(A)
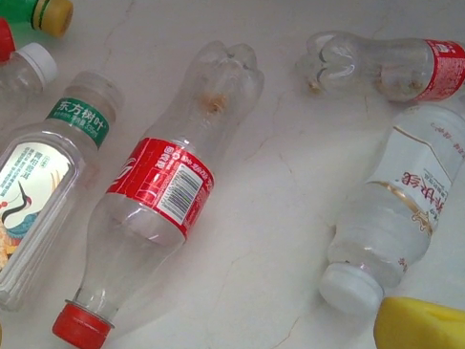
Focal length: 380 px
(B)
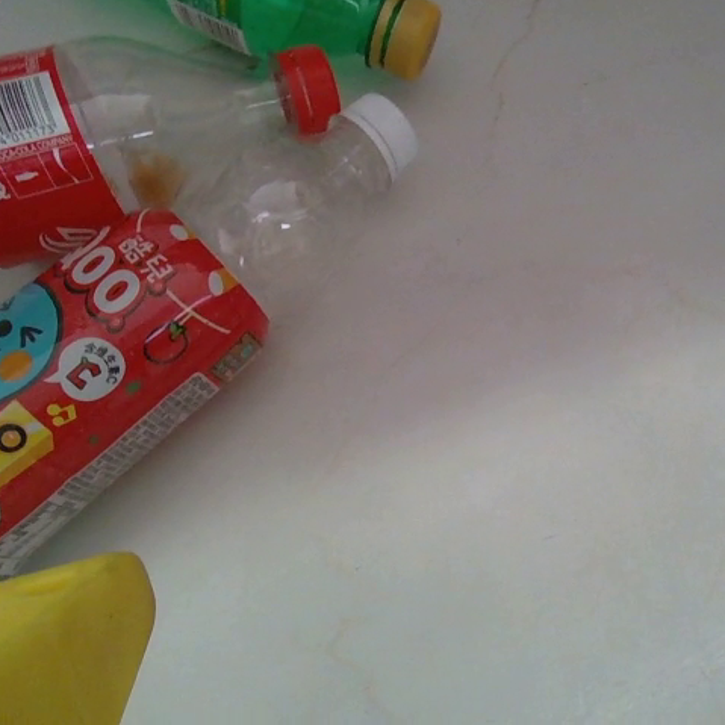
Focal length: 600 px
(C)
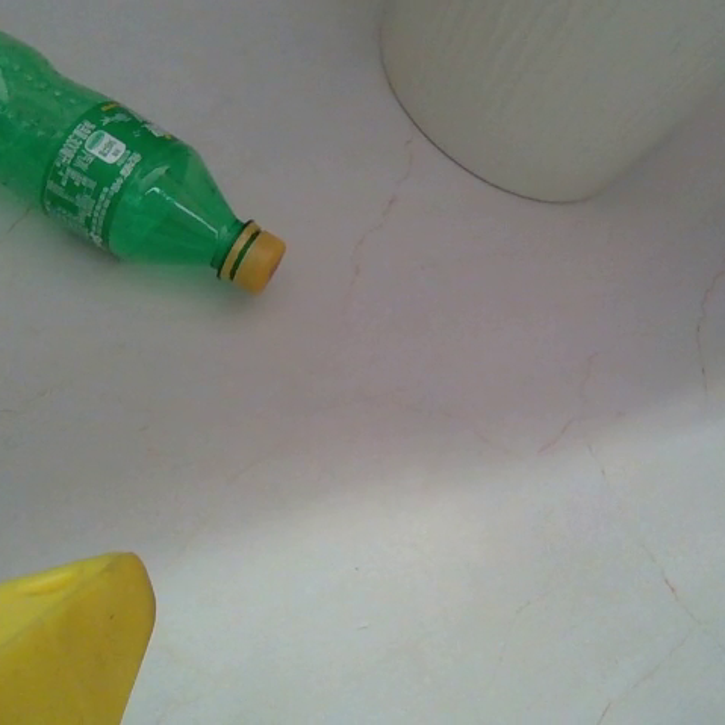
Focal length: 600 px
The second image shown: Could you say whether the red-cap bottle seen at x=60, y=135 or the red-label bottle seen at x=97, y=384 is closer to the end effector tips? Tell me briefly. Closer one's the red-label bottle.
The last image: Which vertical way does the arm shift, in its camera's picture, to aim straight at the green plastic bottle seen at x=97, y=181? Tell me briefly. Up.
